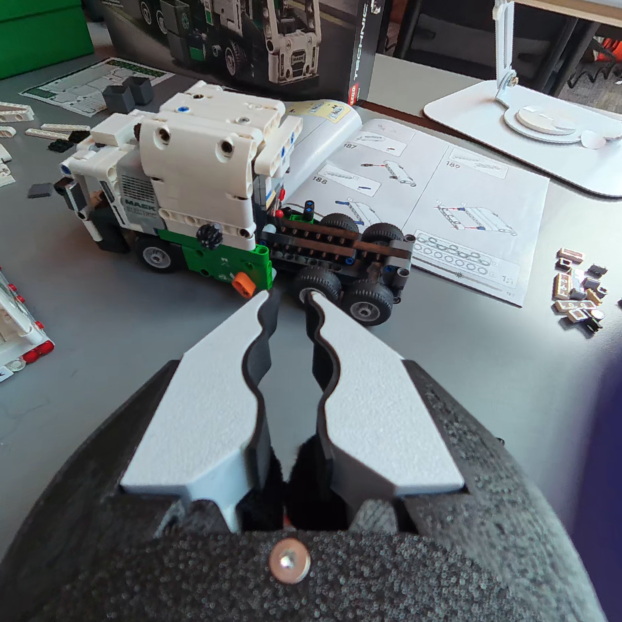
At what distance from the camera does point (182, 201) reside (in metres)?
0.176

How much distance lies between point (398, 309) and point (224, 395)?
0.165 metres

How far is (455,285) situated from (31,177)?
36.9 centimetres

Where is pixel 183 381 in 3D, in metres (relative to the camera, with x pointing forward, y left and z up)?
(0.085, 0.033, -0.019)

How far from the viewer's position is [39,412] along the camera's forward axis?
16.6cm

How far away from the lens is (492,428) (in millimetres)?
178

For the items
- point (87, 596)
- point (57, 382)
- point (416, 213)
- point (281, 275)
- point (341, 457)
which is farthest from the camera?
point (416, 213)

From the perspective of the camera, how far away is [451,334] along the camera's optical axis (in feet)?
0.705

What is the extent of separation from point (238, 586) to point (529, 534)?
4.8 centimetres

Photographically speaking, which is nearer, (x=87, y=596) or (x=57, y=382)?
(x=87, y=596)

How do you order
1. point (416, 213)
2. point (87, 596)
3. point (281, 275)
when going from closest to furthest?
point (87, 596) < point (281, 275) < point (416, 213)

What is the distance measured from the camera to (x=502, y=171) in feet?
1.090

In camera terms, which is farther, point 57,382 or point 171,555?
point 57,382

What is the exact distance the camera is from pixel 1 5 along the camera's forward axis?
0.386 m

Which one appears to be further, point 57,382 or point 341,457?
point 57,382

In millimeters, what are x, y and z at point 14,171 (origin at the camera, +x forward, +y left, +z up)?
(299, 269, 125)

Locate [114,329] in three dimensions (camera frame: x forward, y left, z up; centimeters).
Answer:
(20.2, 12.2, -1.2)

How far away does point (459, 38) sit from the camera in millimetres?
1117

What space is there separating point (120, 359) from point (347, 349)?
0.152 metres

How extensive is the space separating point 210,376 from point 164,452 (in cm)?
2.4

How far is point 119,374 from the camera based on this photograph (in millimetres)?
183

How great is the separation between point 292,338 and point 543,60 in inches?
51.08

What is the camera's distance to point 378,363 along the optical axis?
0.094 m
